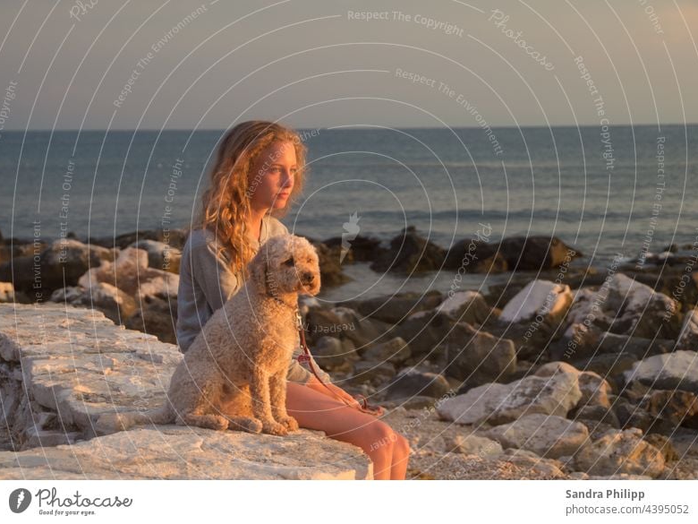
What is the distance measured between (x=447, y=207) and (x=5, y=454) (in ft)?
70.9

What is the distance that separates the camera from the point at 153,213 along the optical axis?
26.4 metres

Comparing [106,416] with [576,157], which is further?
[576,157]

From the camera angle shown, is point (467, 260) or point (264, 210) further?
point (467, 260)

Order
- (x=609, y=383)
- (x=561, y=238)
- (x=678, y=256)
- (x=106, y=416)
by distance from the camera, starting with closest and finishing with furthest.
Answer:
(x=106, y=416)
(x=609, y=383)
(x=678, y=256)
(x=561, y=238)

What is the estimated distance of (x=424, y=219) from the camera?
24.4 m

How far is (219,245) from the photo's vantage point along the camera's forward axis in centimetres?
482

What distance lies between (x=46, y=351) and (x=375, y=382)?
5.30 metres

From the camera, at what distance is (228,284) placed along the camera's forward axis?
187 inches

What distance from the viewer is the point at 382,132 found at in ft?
173

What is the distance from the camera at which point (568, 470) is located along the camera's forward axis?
7715 mm

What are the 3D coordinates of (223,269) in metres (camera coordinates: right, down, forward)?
(-0.67, 0.04, 4.77)

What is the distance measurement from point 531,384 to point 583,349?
2889 mm

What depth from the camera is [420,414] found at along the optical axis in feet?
31.3

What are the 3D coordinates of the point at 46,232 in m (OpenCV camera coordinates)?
(-8.40, -0.82, 25.00)

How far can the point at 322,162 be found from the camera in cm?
3284

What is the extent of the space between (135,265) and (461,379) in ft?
22.2

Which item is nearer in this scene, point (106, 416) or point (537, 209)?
point (106, 416)

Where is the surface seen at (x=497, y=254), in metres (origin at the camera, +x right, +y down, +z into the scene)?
(3.19, -0.15, 19.22)

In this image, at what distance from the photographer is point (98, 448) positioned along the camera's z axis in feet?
14.8

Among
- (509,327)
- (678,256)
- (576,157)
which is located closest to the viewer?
(509,327)

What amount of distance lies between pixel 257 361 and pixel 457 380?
6985 mm

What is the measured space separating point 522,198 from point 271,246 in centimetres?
2482
